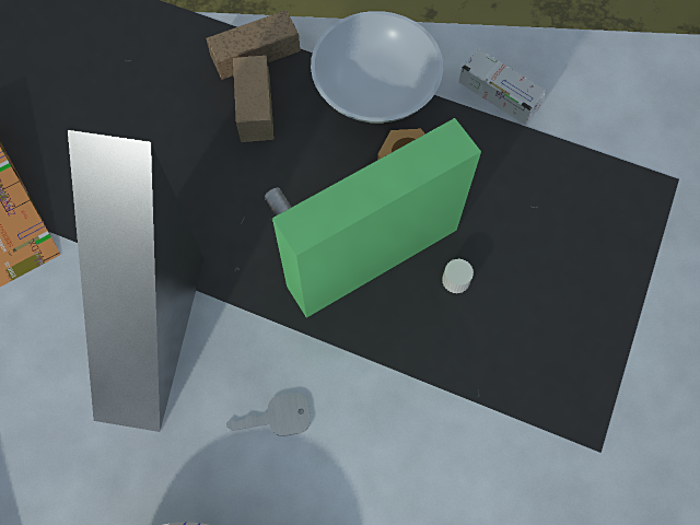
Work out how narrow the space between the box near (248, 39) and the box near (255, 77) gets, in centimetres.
0.5
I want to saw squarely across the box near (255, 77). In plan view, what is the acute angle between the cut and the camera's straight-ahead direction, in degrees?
84
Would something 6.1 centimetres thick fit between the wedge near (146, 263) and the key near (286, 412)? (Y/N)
N.
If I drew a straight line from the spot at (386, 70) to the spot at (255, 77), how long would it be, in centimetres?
10.5
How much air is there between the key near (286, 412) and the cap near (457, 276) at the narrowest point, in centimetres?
12.4
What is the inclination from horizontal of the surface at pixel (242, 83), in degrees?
0
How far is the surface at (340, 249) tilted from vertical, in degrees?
0
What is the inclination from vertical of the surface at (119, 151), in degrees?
38
